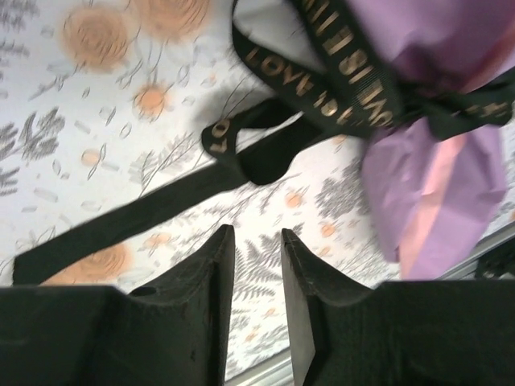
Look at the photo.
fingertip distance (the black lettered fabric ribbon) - 8 cm.
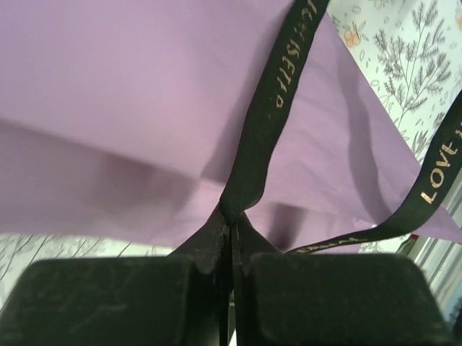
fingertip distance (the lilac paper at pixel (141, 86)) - 8 cm.
